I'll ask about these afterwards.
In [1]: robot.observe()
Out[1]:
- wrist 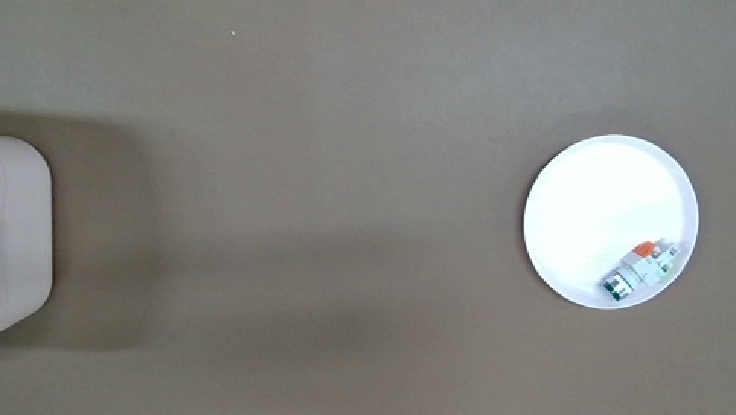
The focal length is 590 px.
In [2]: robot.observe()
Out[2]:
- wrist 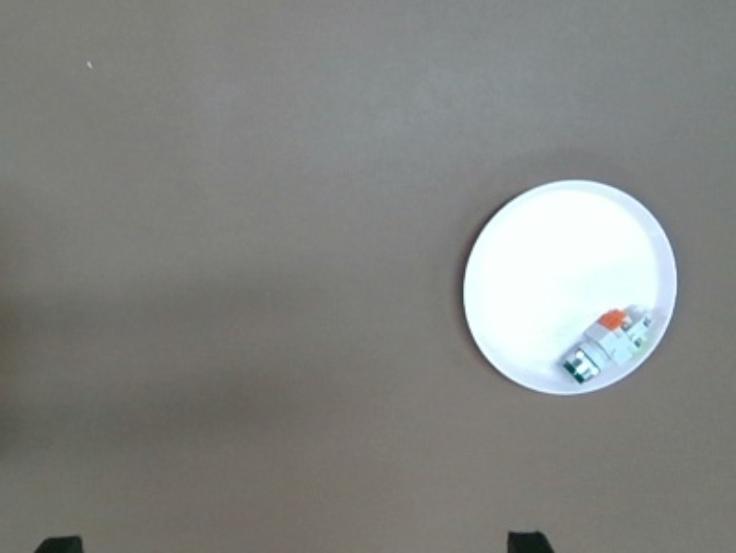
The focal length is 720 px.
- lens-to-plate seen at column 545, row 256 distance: 0.620 m.
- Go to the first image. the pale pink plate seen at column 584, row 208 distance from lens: 0.631 m.
